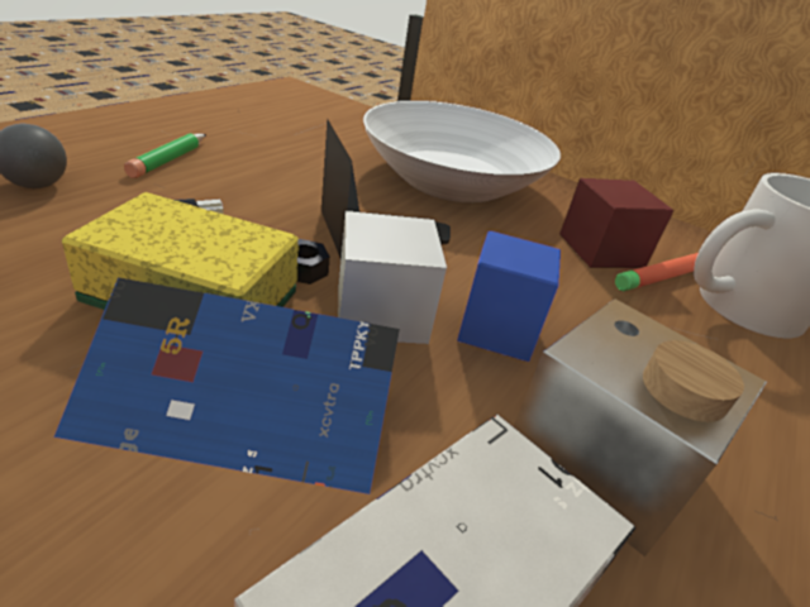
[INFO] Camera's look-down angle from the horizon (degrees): 35
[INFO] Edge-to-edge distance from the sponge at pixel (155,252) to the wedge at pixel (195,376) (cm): 0.5
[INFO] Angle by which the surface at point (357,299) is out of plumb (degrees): 0
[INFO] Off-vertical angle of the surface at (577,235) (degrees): 0
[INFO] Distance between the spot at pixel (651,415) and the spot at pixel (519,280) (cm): 9.5
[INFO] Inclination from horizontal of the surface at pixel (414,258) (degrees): 1
